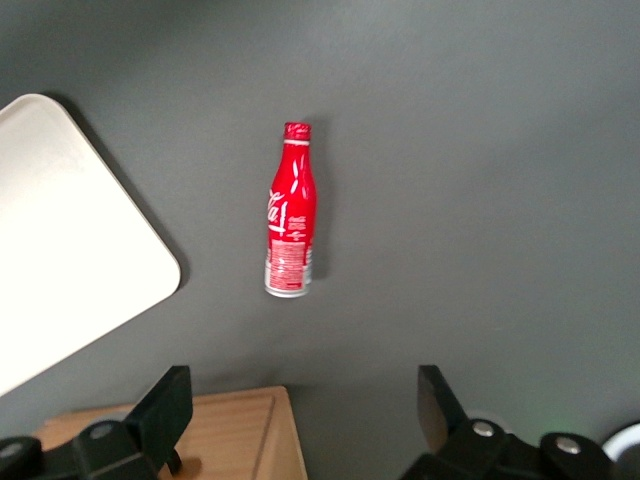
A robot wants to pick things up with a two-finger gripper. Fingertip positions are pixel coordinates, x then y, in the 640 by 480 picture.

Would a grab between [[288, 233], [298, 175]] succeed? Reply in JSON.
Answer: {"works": false, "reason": "too_narrow"}

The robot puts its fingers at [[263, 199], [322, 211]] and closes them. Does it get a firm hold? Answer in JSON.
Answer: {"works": true}

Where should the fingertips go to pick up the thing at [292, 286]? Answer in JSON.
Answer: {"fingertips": [[261, 207], [325, 211]]}

